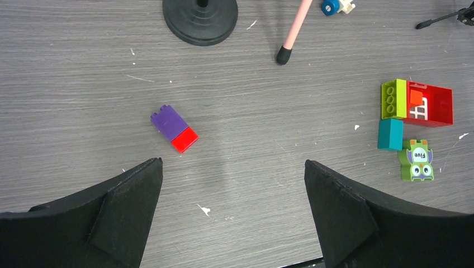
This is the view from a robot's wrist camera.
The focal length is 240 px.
| the purple-and-red toy brick at 168,122 length | 5.8 centimeters |
| the purple-and-red toy brick at 168,122 distance from lens | 30.8 centimeters |
| breadth of the purple-and-red toy brick at 168,122 | 3.1 centimeters |
